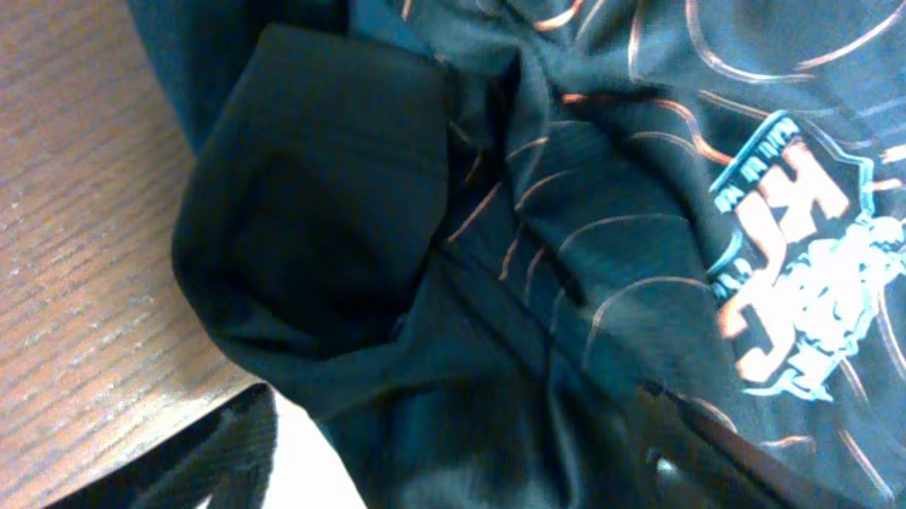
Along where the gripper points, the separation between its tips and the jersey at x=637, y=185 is 3.3 cm.
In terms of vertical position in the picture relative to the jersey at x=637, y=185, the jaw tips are further down.
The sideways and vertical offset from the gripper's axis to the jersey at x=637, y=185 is 4.4 cm right and 4.1 cm up.
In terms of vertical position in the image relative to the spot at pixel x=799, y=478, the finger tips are further up.
